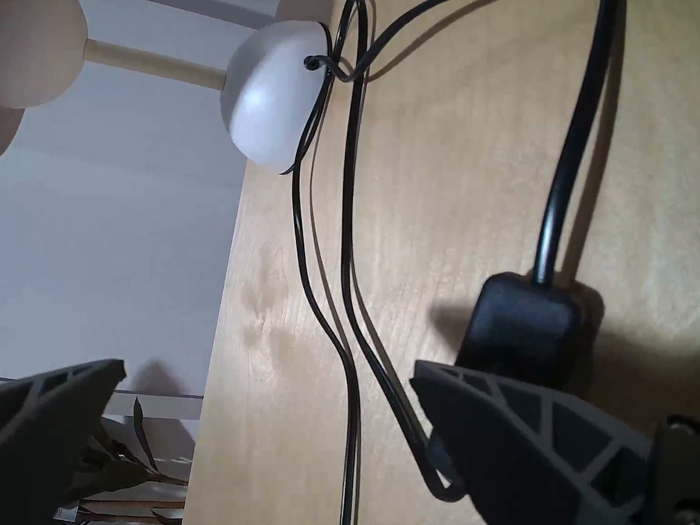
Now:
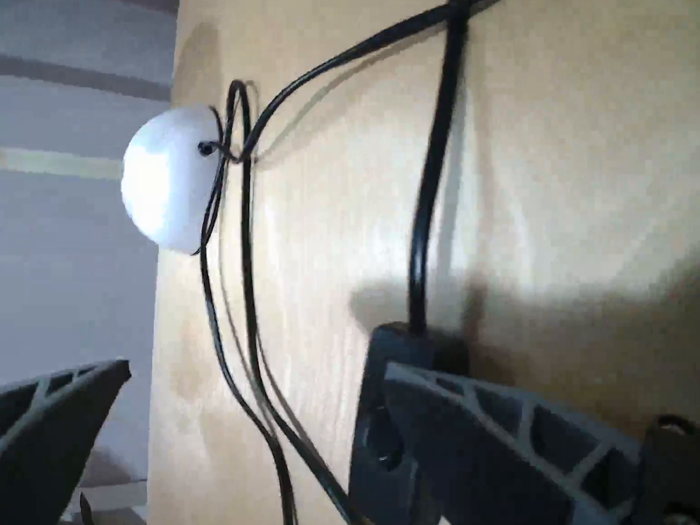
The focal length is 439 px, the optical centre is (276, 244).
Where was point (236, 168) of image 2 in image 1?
[345, 86]
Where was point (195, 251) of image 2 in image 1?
[287, 169]
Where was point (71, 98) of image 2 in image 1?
[171, 20]
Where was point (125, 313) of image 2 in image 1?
[199, 238]
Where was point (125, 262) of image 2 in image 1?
[205, 190]
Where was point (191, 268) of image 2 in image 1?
[281, 185]
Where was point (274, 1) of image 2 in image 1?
out of view
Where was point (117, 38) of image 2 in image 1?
out of view
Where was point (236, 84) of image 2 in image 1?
out of view
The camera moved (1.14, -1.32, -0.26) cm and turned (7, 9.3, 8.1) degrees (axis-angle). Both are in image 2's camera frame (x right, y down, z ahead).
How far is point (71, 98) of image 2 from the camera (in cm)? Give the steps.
In image 1: (171, 20)
Lens distortion: too large to triangulate
Depth by eye: about 133.3 cm
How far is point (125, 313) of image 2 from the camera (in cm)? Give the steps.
In image 1: (199, 238)
Lens distortion: small
Corrected for the turn = (199, 238) rotated by (-7, -9.3, -8.1) degrees = (126, 309)
Parallax in y = 309 - 313 = -4 px, too small to triangulate
Depth by eye: about 149.0 cm
